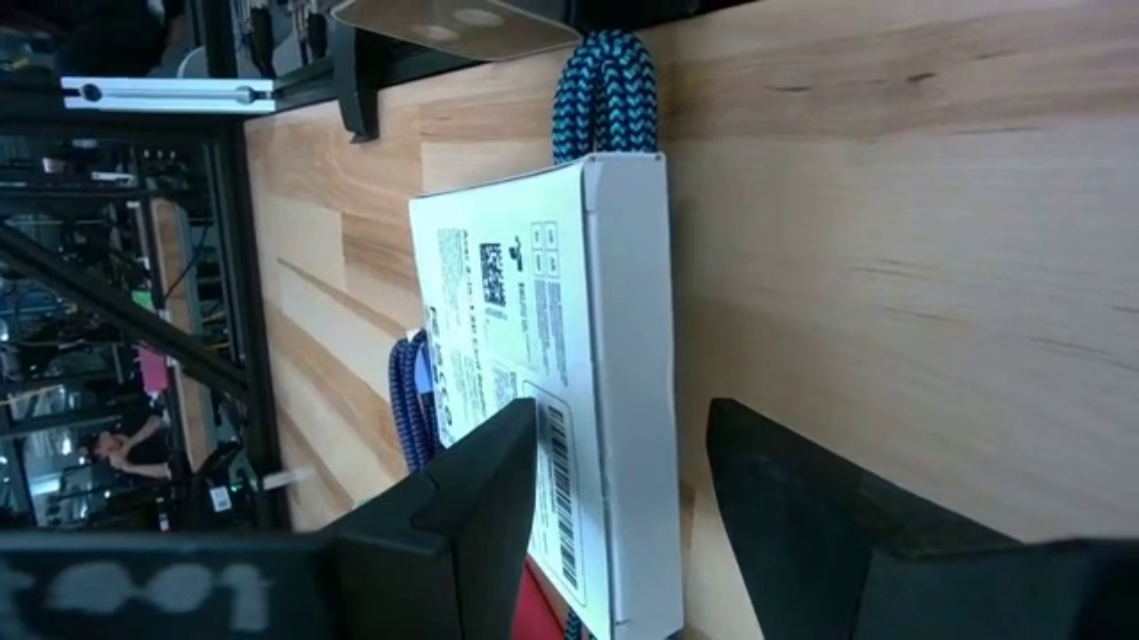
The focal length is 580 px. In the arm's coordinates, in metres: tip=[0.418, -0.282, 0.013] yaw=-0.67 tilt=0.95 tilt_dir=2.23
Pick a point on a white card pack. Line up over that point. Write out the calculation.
White card pack: pixel (613, 532)
Spot straight below the gripper: (626, 426)
Gap right in the picture ≈ 0.010 m, after correcting for the viewing angle (in raw pixels, the point is left of the landing spot)
Gap up in the picture ≈ -0.014 m
Picture right, in the arm's axes = (cos(yaw), sin(yaw)) = (cos(-0.67), sin(-0.67)) = (0.784, -0.621)
Picture up, in the arm's axes = (-sin(yaw), cos(yaw)) = (0.621, 0.784)
Move = gap right × picture right + gap up × picture up = 0.010 × (0.784, -0.621) + (-0.014) × (0.621, 0.784) = (-0.001, -0.017) m
New position = tip + move = (0.418, -0.282) + (-0.001, -0.017) = (0.417, -0.299) m
Distance to move = √((-0.001)² + (-0.017)²) = 0.017 m
Lined up before the move (within 0.02 m)? 0.017 < 0.02, so yes
